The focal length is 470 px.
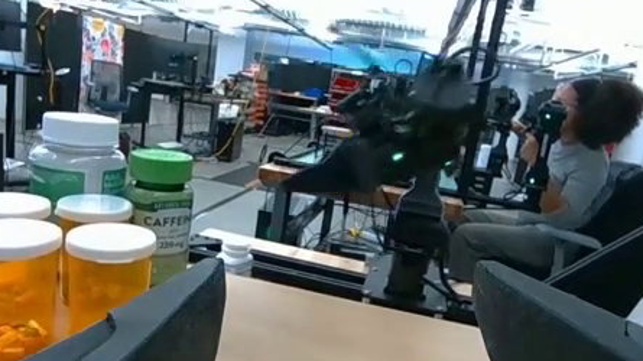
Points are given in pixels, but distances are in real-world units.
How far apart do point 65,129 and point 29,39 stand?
398.7 cm

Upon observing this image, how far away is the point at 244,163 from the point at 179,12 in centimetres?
159.4

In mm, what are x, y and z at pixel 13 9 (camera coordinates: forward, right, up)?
(3554, -2345, 1301)

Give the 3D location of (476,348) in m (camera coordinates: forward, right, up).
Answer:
(0.317, 0.106, -0.116)

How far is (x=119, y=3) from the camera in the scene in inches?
180.51

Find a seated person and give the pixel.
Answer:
(568,175)

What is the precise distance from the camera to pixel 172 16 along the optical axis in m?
4.557

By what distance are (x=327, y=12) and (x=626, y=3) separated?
99.62 inches

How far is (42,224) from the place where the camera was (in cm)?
25.2

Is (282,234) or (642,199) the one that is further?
(282,234)

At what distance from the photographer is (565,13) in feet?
13.272

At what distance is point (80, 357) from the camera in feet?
0.198

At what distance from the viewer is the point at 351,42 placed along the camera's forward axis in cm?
454.2

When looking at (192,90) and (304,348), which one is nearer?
(304,348)

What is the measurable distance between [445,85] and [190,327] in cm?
47.4

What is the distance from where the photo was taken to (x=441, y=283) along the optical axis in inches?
27.65

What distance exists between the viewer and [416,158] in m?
0.509

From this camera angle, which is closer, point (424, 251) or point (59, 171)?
point (59, 171)
